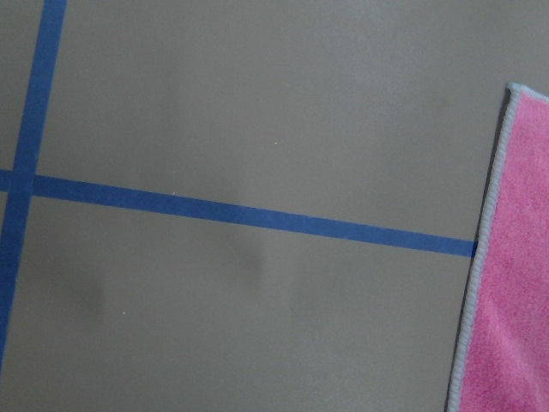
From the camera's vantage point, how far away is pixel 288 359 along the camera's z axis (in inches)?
8.81

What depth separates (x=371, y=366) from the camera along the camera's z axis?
0.777 ft

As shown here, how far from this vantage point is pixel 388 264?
24.1 centimetres

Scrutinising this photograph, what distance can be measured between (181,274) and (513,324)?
216 mm

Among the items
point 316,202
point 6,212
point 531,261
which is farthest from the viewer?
point 531,261

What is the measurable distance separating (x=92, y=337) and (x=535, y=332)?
0.27 meters

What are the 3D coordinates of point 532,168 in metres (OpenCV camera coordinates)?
(0.174, -0.026, 0.269)

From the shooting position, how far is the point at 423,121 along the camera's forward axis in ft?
0.82

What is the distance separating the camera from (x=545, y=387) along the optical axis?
0.862ft

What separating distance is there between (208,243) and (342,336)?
0.10 m

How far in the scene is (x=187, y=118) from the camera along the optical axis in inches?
8.35

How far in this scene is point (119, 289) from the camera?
0.20 m

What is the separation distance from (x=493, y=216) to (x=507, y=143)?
0.05 meters

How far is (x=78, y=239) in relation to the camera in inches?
7.79

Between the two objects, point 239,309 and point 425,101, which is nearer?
point 239,309

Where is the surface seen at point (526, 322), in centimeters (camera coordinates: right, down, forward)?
(16.7, 7.6, 26.3)

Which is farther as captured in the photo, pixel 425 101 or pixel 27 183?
pixel 425 101

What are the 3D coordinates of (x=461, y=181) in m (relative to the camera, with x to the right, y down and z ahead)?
(0.120, -0.017, 0.255)

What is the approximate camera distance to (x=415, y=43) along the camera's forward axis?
249 mm

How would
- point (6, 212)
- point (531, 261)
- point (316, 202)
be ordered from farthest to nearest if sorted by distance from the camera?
point (531, 261) → point (316, 202) → point (6, 212)

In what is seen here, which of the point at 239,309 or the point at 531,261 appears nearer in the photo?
the point at 239,309

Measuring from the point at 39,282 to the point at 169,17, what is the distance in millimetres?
150

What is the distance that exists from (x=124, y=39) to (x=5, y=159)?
0.08m
